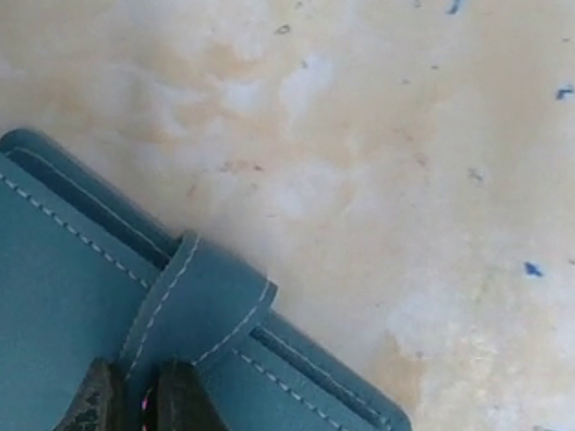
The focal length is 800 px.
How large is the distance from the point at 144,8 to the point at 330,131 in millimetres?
46

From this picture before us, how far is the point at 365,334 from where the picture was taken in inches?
6.57

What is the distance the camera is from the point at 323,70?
16.5 centimetres

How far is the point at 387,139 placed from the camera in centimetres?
16.6

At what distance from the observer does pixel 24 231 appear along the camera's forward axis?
0.150 meters

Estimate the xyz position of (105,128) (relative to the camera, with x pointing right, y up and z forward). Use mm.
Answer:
(-38, 18, 163)

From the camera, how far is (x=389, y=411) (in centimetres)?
16.4

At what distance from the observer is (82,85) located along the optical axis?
163 millimetres

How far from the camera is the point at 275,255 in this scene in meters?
0.166

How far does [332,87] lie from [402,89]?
14mm

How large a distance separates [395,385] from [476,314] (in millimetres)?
22

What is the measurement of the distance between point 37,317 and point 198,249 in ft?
0.112

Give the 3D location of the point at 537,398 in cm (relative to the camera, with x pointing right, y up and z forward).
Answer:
(5.0, -3.8, 16.9)

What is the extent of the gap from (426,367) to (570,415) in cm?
3.1

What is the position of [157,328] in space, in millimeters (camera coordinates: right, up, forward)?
(-24, -21, 144)

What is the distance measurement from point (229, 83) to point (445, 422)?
8.3 cm

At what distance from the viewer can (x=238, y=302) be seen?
150 mm

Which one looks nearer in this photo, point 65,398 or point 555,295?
point 65,398

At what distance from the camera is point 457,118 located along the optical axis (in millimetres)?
167
